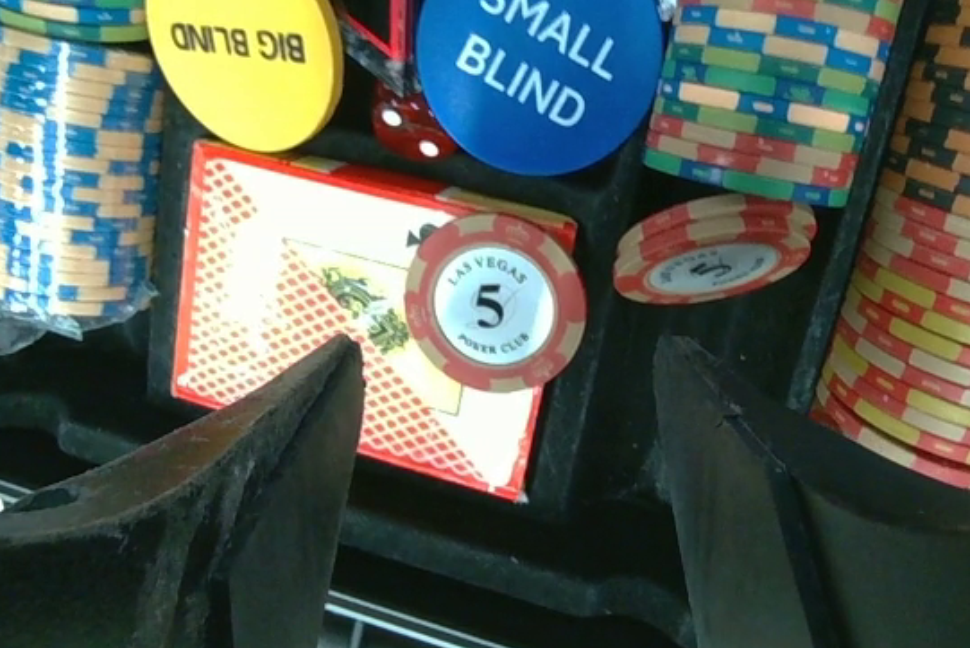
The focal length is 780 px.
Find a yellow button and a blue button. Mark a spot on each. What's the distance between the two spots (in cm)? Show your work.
Yellow button: at (239, 4), depth ≈ 15.6 cm
Blue button: at (540, 49), depth ≈ 15.1 cm
Offset across the image ≈ 6.2 cm
Depth offset = 15.6 - 15.1 = 0.5 cm
Total distance = √(offset across the image² + depth offset²) = √(6.2² + 0.5²) = 6.2 cm
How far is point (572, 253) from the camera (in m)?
0.167
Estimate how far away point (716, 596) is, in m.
0.106
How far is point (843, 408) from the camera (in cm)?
14.9
